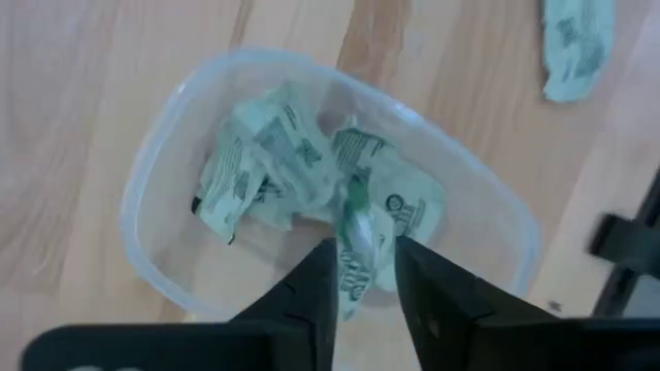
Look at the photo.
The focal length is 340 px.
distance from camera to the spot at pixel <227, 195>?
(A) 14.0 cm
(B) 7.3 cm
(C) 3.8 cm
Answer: A
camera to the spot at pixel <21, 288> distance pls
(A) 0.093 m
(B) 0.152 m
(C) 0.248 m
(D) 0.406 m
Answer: B
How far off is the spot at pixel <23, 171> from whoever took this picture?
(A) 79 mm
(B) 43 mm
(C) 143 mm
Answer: C
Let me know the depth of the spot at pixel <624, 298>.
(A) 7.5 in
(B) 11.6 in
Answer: A
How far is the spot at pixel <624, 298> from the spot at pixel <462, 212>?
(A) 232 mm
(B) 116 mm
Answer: B
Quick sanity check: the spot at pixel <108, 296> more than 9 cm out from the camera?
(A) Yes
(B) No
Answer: A
